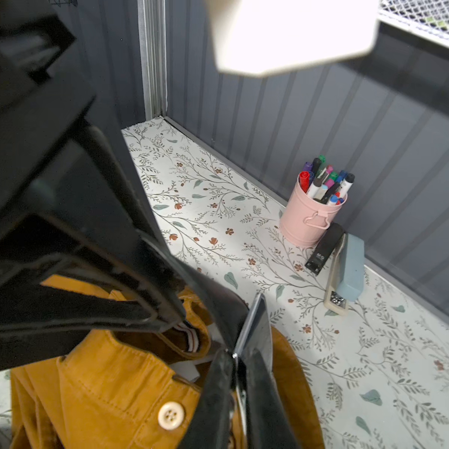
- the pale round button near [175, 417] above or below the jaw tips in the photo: below
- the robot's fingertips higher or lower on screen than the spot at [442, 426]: higher
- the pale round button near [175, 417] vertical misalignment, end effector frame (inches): 3.0 down
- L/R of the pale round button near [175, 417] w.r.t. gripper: left
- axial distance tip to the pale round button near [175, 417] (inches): 0.9
